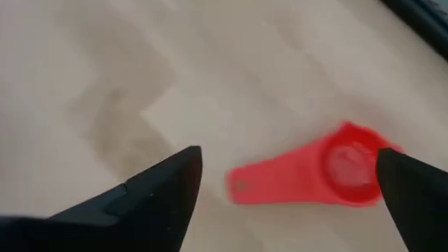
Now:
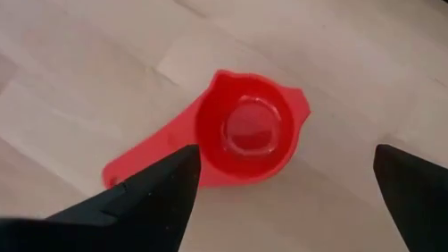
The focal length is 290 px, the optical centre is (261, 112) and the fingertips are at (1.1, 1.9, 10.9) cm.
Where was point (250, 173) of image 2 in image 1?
[351, 199]
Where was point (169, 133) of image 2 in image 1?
[297, 158]
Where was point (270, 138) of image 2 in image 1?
[367, 177]
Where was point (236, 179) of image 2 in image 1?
[342, 201]
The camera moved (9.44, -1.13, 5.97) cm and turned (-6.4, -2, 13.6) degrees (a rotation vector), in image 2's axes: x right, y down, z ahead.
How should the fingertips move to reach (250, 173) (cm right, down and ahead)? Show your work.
In image 1: (351, 199)
Lens distortion: small
Without the rotation = (351, 199) rotated by (6.4, 2, -13.6) degrees = (374, 142)
Parallax in x = 374 - 250 = 124 px
Pixels from centre = 374 - 261 = 113 px
Depth = (focal length * move right - pixels from centre * move ahead) / parallax = (290 * 9.44 - 113 * 5.97) / 124 = (2737.6 - 674.61) / 124 = 2062.99 / 124 = 16.6 cm
Right of the camera = (x - centre x) * depth / focal length = (250 - 261) * 16.6 / 290 = -0.6 cm
Down from the camera = (y - centre y) * depth / focal length = (173 - 112) * 16.6 / 290 = 3.5 cm
Offset = (right, down, depth) - fingertips = (-0.6, 3.5, 16.6) - (1.1, 1.9, 10.9) = (-1.7, 1.6, 5.7) cm
Between the fingers? no
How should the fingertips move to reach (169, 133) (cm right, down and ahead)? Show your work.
In image 1: (297, 158)
Lens distortion: small
Without the rotation = (297, 158) rotated by (6.4, 2, -13.6) degrees = (313, 115)
Parallax in x = 313 - 169 = 144 px
Pixels from centre = 313 - 261 = 52 px
Depth = (focal length * move right - pixels from centre * move ahead) / parallax = (290 * 9.44 - 52 * 5.97) / 144 = (2737.6 - 310.44) / 144 = 2427.16 / 144 = 16.9 cm
Right of the camera = (x - centre x) * depth / focal length = (169 - 261) * 16.9 / 290 = -5.4 cm
Down from the camera = (y - centre y) * depth / focal length = (133 - 112) * 16.9 / 290 = 1.2 cm
Offset = (right, down, depth) - fingertips = (-5.4, 1.2, 16.9) - (1.1, 1.9, 10.9) = (-6.5, -0.7, 6.0) cm
Between the fingers? no
